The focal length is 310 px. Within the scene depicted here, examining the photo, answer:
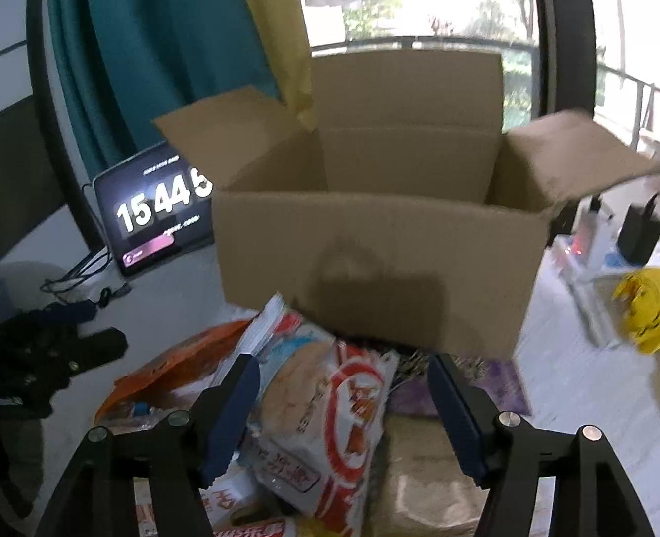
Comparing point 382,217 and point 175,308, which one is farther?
point 175,308

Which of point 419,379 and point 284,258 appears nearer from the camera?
point 419,379

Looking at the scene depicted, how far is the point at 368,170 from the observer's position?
426 mm

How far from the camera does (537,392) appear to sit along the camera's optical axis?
0.188m

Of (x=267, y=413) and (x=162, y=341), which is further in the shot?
(x=162, y=341)

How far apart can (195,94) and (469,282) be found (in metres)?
0.454

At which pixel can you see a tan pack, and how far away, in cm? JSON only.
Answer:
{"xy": [426, 487], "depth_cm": 11.3}

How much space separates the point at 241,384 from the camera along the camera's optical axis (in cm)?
9.2

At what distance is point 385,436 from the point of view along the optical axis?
0.155 metres

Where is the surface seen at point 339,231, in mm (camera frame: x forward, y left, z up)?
(211, -6, 26)

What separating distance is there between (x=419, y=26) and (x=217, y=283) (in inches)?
69.23

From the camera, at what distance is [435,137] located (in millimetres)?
366

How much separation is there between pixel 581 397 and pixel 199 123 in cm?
44.7

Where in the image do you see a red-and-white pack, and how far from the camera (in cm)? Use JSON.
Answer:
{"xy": [327, 423], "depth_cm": 12.1}

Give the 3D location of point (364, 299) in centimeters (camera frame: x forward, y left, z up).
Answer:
(22.3, -2.6, -2.3)

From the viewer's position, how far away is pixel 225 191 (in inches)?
9.57

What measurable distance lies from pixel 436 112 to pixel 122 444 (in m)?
0.433

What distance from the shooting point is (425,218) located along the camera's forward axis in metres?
0.187

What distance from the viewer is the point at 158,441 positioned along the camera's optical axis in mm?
61
